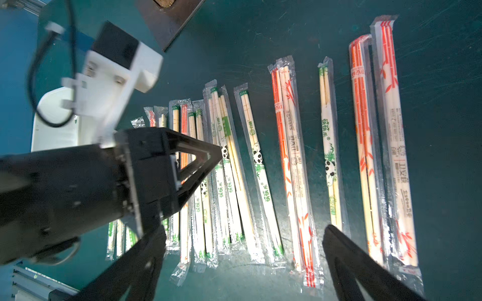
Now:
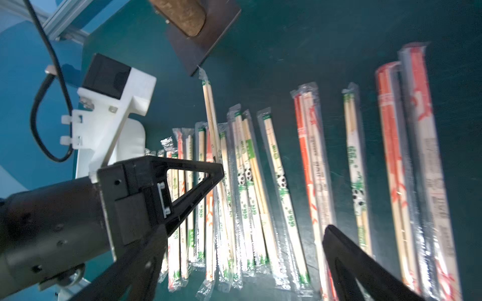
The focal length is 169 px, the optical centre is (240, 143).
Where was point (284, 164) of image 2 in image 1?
[260, 140]
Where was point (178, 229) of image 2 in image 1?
hidden
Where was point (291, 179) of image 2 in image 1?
[267, 155]
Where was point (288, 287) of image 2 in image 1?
[263, 261]
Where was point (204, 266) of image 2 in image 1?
[179, 248]
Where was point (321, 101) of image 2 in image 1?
[297, 76]
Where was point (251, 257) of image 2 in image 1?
[226, 236]
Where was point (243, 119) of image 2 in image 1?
[220, 95]
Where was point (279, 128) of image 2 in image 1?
[255, 104]
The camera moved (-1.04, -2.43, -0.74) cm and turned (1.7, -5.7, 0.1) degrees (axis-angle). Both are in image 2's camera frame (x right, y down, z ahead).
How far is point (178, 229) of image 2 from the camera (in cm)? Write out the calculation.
Same point in image 1: hidden, so can't triangulate
Depth ≈ 30.8 cm
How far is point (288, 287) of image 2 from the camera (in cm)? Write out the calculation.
Same point in image 1: (263, 261)
Lens distortion: small, but non-square pixels can throw off triangulation
Depth ≈ 21.4 cm
